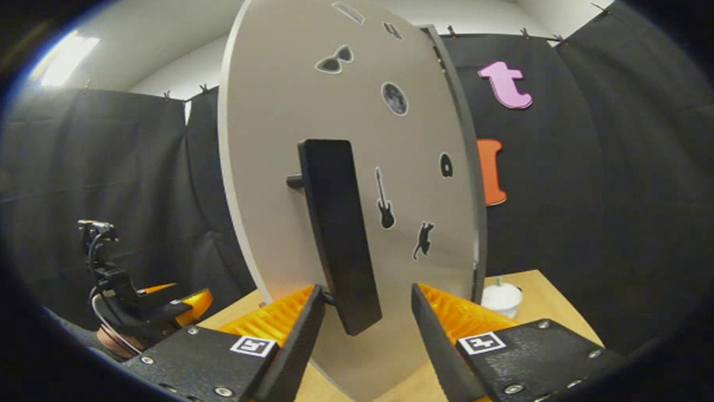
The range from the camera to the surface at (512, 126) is 75 cm.
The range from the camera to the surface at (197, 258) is 108 cm.
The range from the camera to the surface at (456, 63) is 77 cm.
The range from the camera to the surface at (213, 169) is 101 cm.
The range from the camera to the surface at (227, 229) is 106 cm.
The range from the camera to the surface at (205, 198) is 102 cm.
